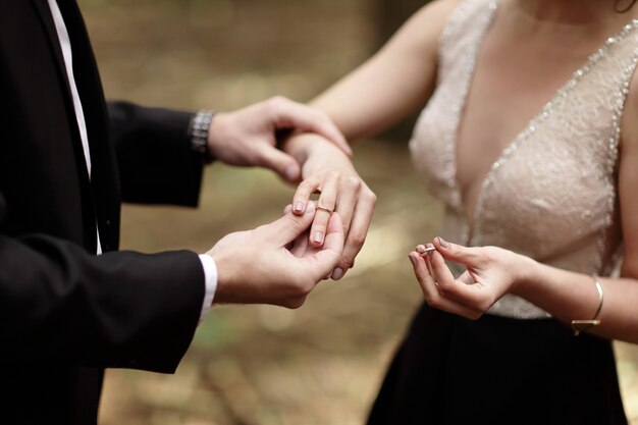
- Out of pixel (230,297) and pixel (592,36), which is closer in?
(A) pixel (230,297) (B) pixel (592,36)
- A
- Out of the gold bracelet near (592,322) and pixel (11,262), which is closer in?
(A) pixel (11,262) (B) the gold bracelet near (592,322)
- A
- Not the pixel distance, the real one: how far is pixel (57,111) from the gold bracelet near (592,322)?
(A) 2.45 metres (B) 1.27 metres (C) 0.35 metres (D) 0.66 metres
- D
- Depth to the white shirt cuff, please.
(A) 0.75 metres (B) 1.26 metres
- B
